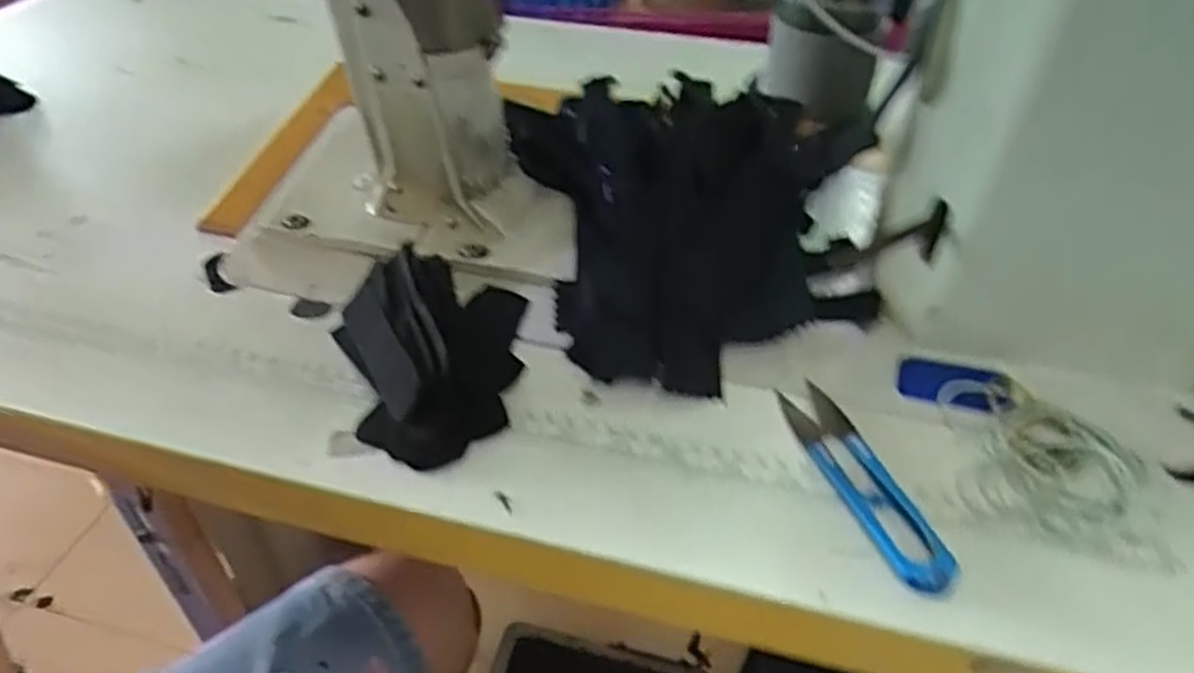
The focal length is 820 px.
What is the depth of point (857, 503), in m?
0.350
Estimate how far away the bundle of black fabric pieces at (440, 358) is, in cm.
40.1
